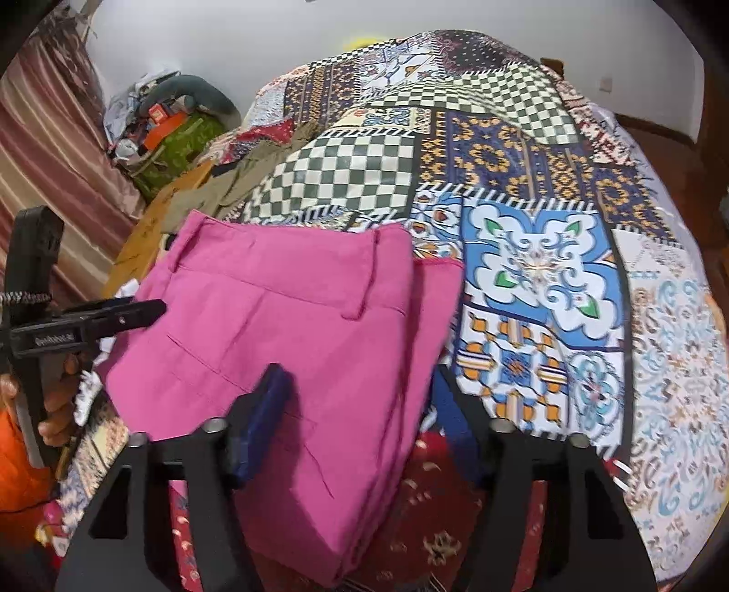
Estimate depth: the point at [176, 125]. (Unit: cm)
~107.1 cm

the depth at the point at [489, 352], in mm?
~127 mm

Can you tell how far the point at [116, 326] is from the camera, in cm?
~13.8 cm

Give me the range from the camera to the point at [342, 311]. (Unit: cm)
~12.7 cm

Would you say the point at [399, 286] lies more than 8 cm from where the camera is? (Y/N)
Y

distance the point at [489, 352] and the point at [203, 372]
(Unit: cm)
~14.6 cm

